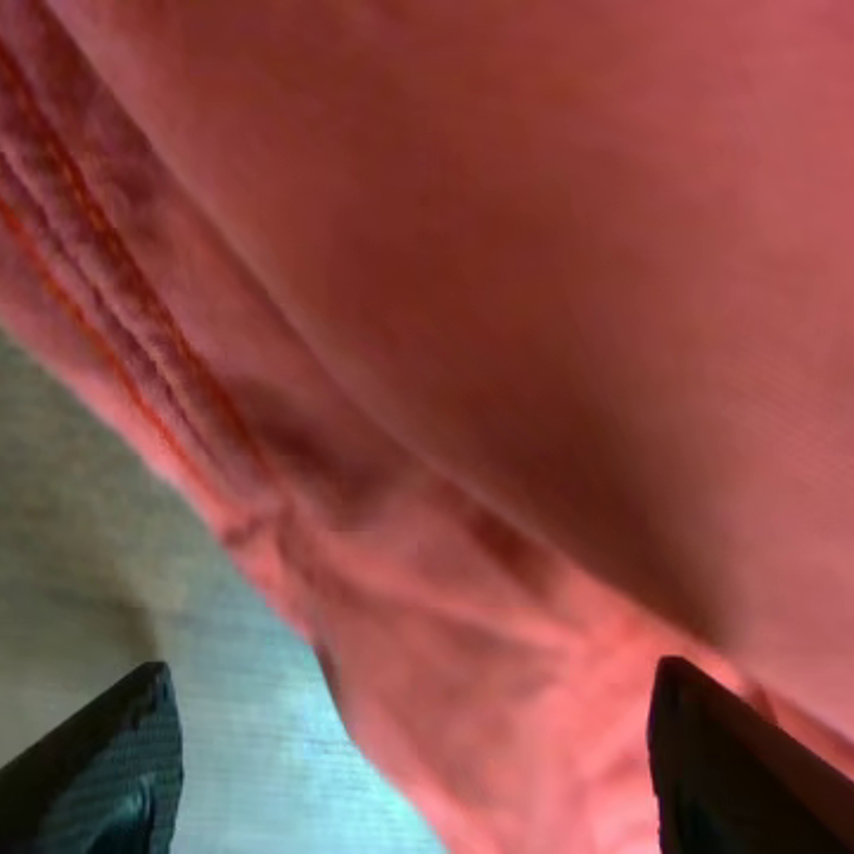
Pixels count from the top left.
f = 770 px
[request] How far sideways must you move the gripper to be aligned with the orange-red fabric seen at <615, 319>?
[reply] Right 25 millimeters.
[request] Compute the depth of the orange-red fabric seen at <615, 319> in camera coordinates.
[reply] 97 millimeters.
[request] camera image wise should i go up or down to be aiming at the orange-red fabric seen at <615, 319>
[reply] Up.
